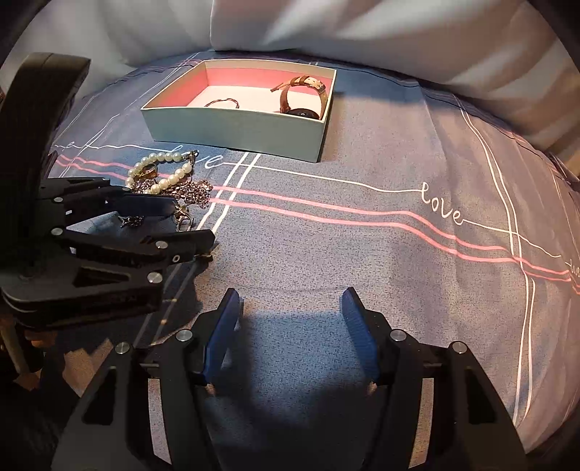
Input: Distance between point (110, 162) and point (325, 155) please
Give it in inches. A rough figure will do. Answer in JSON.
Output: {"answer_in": 10}
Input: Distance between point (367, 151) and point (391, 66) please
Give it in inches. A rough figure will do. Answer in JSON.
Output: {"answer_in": 10}
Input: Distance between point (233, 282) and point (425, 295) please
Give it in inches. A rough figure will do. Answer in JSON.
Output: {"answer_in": 5}
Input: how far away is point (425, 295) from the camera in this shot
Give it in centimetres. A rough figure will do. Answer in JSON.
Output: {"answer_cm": 13}
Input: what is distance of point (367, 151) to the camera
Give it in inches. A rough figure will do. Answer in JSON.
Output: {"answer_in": 8}
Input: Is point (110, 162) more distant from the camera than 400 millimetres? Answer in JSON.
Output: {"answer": false}
